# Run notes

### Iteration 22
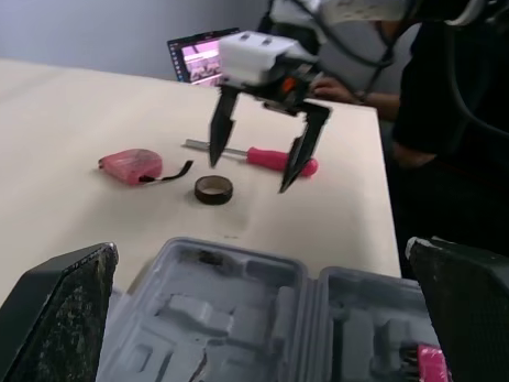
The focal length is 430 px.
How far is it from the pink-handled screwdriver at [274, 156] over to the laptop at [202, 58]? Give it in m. 0.667 metres
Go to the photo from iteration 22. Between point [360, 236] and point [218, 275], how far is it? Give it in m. 0.154 metres

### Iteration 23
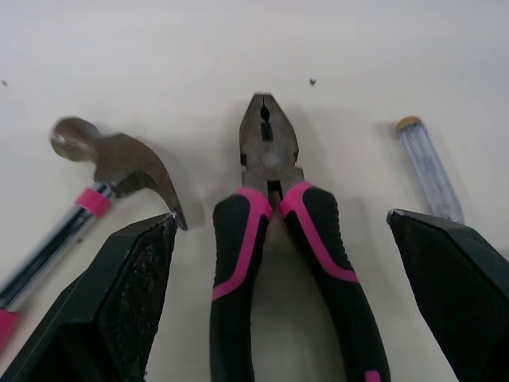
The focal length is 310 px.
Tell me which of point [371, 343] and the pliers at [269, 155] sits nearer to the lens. point [371, 343]
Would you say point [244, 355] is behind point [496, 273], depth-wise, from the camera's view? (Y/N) Y

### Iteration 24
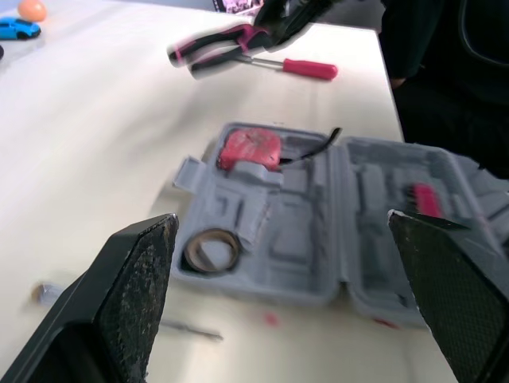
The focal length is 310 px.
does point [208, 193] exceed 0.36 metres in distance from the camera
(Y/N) N
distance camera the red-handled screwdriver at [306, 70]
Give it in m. 0.493 metres
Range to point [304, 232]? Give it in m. 0.259 metres
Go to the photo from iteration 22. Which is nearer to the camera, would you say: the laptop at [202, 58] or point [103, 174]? point [103, 174]

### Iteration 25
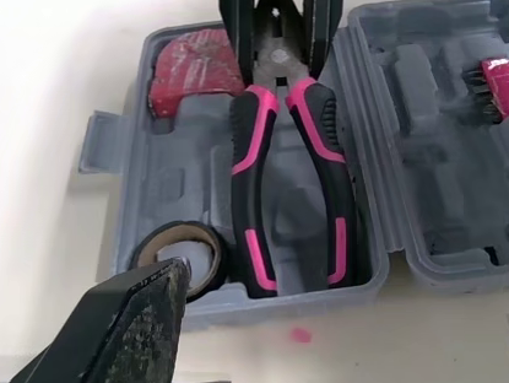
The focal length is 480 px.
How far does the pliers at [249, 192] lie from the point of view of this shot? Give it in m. 0.211 metres
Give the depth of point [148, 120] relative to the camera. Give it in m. 0.285 metres
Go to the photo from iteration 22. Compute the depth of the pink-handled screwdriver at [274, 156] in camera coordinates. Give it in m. 0.527 metres
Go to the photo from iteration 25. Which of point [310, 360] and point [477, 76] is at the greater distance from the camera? point [477, 76]
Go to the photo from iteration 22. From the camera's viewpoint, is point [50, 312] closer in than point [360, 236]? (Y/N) Y
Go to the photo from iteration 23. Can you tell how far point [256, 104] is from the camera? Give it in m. 0.160 metres
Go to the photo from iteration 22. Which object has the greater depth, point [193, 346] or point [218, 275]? point [218, 275]
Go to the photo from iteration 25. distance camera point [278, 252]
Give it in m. 0.221 metres
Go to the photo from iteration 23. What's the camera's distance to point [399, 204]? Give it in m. 0.147 metres
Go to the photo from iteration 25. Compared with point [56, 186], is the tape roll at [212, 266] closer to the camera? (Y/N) Y
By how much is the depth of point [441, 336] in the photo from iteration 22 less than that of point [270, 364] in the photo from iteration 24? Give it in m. 0.103 metres
